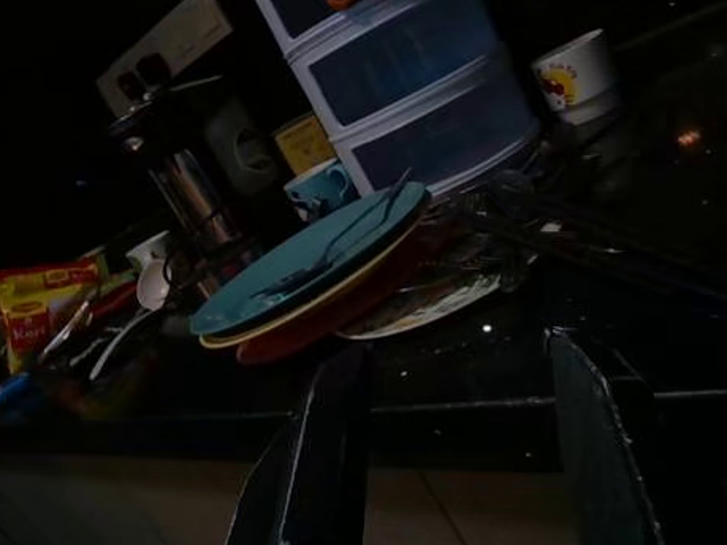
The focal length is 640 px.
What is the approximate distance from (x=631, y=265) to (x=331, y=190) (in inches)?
21.71

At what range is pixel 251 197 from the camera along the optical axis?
907 mm

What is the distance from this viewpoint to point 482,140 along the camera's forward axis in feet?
2.184

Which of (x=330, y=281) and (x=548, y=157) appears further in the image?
(x=548, y=157)

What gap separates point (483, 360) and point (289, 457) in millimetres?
258

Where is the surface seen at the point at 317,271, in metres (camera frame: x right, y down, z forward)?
(-0.034, -0.002, 0.484)

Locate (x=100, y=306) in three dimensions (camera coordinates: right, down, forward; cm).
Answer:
(-43.6, 5.5, 110.1)

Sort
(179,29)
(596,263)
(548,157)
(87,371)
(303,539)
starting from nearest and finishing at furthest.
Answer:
(303,539)
(596,263)
(548,157)
(87,371)
(179,29)

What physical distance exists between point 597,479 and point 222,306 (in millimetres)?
492

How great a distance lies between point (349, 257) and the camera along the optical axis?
1.386ft

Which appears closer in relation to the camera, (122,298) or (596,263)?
(596,263)

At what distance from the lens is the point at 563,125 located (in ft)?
2.266

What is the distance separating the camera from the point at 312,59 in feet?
2.225

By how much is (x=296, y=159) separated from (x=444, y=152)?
1.015 ft

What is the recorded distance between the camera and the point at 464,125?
662 millimetres

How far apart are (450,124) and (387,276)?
0.896 feet

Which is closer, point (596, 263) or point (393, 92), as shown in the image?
point (596, 263)

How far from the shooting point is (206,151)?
2.889ft

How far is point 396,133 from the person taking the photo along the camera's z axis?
672 mm

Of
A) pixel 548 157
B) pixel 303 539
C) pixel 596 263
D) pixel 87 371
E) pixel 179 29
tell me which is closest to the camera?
pixel 303 539

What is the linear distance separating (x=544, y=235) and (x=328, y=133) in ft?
1.306

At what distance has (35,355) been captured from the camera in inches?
41.00

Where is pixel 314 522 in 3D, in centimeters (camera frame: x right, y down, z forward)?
(-0.5, 2.6, 6.9)
